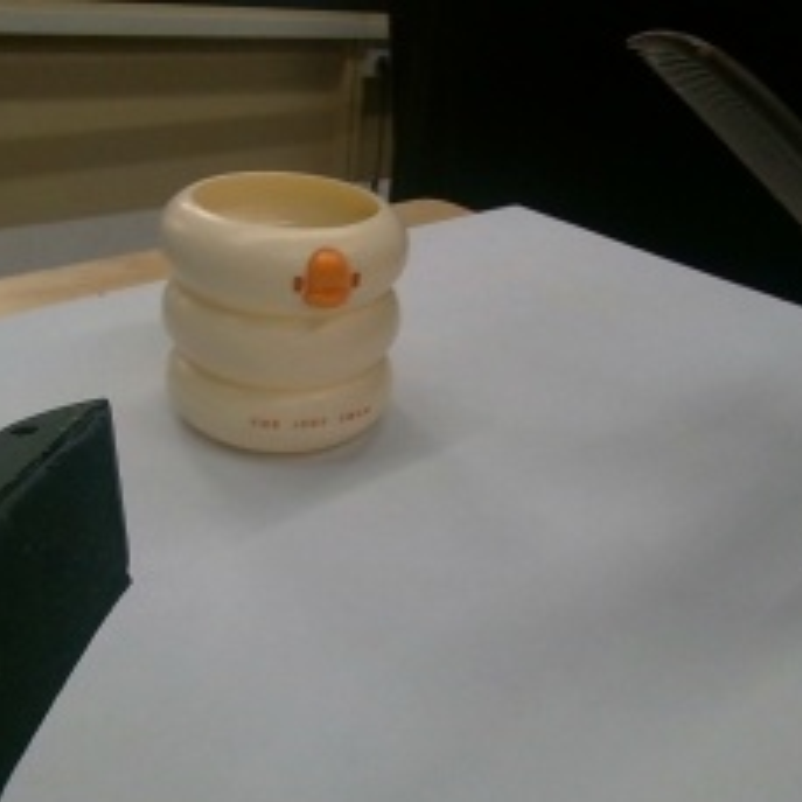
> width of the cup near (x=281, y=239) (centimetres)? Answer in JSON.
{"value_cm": 9.7}
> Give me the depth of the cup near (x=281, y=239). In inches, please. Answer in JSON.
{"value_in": 10.9}
